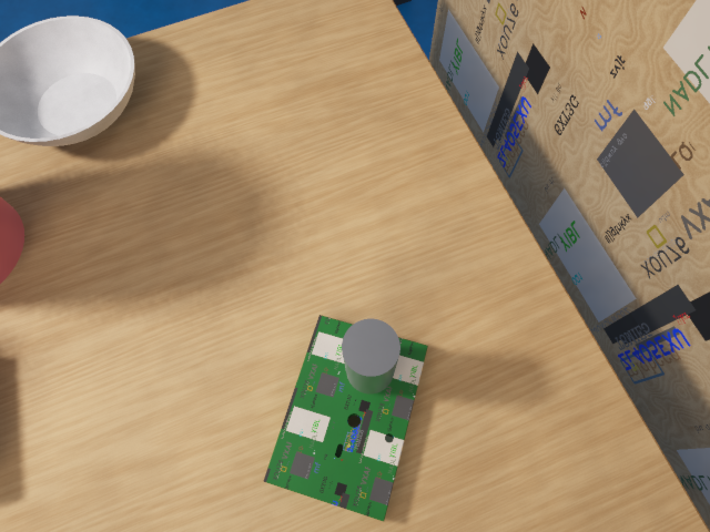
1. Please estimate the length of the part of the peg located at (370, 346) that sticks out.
3 inches
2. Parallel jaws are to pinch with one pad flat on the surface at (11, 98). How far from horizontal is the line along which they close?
41°
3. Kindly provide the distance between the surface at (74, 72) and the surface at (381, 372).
16 inches
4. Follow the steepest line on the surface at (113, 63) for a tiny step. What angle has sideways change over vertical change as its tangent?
45°
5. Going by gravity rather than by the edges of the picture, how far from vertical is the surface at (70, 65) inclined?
53°
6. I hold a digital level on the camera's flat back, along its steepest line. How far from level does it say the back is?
22°
